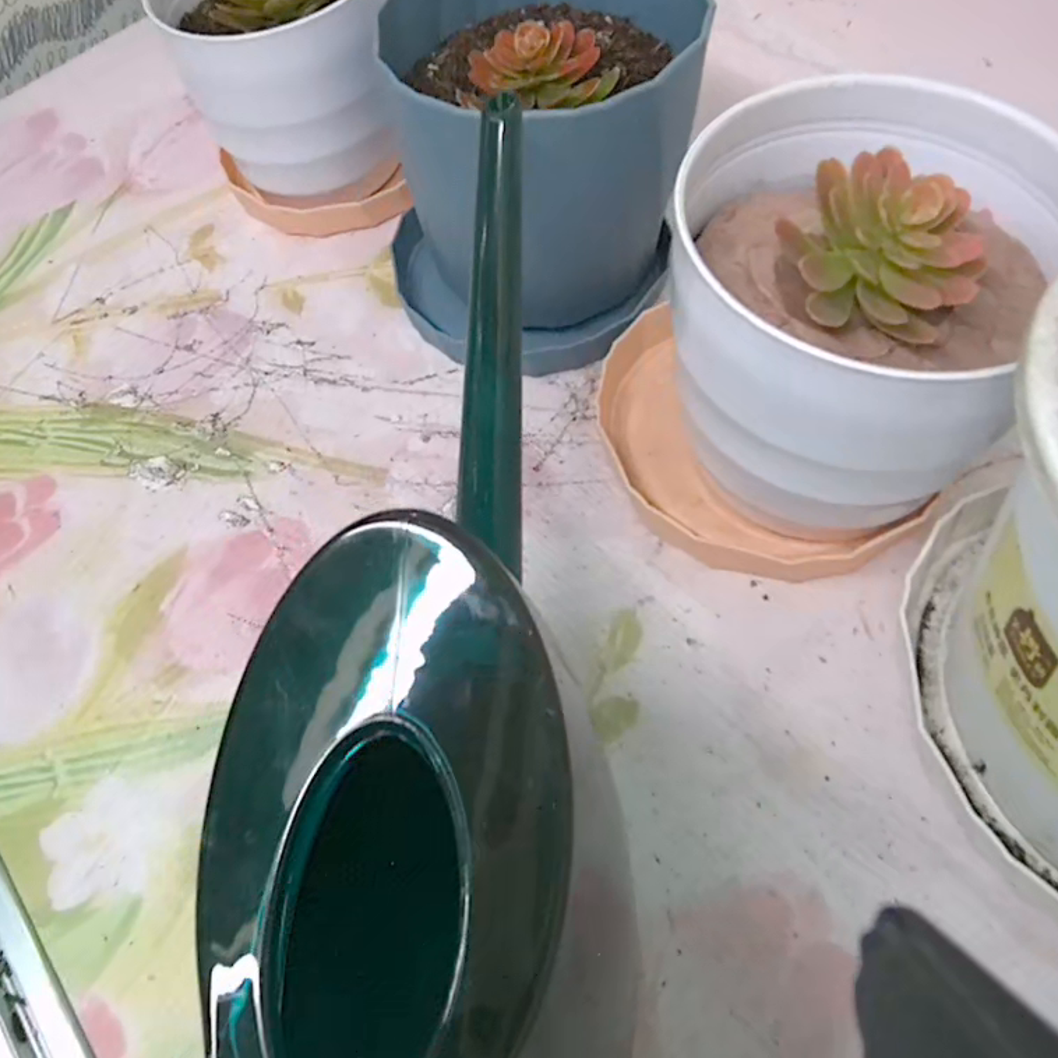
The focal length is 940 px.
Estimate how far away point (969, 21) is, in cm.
53.6
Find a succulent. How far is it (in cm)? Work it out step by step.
Location: (887, 258)
Edge pixels: (818, 202), (957, 305)
Size in the image = sqrt((957 - 818)^2 + (305 - 202)^2) = 173 px
Physical size: about 5.1 cm
Depth = focal length * physical size / size in the image = 940 * 5.1 / 173 = 27.7 cm
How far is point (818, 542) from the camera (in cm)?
35.4
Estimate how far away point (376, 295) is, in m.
0.482
